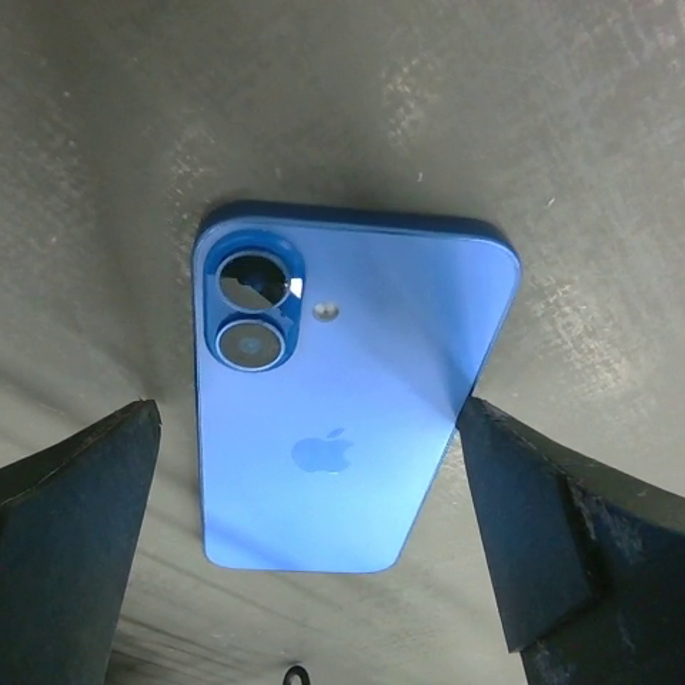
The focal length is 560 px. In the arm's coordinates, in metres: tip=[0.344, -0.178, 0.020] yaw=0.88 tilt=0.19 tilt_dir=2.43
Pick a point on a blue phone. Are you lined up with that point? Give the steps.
Blue phone: at (348, 324)
Going straight down, the gripper lands at: (307, 415)
Offset right in the picture ~ 0.010 m
Offset up in the picture ~ 0.032 m
Picture right, in the arm's axes = (cos(yaw), sin(yaw)) = (cos(0.88), sin(0.88)) = (0.637, 0.771)
Picture up, in the arm's axes = (-sin(yaw), cos(yaw)) = (-0.771, 0.637)
Move = offset right * picture right + offset up * picture up = 0.010 * (0.637, 0.771) + 0.032 * (-0.771, 0.637) = (-0.018, 0.028) m
Target = tip + move = (0.344, -0.178) + (-0.018, 0.028) = (0.326, -0.150) m
Distance to move = sqrt((-0.018)**2 + 0.028**2) = 0.033 m
Lined up (within 0.02 m)? 0.033 >= 0.02, so no
